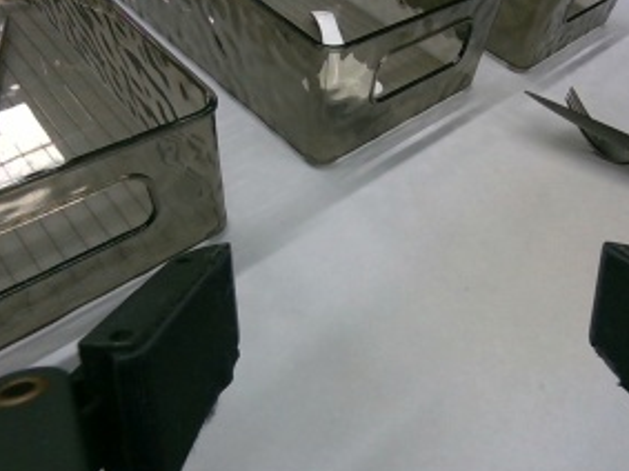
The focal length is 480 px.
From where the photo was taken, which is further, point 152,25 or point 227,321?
point 152,25

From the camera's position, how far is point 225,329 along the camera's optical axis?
0.309 ft

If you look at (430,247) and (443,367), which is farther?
(430,247)

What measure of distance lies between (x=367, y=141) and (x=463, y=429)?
0.171 metres

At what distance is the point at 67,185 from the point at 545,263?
0.219 metres

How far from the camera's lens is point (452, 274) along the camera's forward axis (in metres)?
0.237

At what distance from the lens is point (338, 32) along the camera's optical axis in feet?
1.125

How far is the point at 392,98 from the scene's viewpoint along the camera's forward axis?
0.899 ft

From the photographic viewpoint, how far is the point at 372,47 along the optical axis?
0.756ft

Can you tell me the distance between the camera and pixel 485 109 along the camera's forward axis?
322 millimetres

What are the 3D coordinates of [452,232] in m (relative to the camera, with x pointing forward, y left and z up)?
(0.254, -0.075, 0.002)

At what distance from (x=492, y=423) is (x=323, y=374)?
73mm

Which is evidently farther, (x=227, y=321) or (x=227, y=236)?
(x=227, y=236)

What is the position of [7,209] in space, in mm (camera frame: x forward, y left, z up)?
(163, 94, 8)

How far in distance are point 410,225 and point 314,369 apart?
0.313ft

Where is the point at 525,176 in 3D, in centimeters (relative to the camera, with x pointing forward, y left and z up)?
(28.4, -13.1, 3.6)

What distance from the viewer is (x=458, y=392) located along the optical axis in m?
0.200

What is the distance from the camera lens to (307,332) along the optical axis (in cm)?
21.6

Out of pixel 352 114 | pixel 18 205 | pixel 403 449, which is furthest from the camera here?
pixel 352 114

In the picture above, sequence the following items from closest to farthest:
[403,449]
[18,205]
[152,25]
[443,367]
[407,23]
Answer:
[18,205] < [403,449] < [443,367] < [407,23] < [152,25]

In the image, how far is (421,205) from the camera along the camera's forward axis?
265 mm

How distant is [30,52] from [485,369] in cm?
32.8

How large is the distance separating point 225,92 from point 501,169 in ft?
0.591
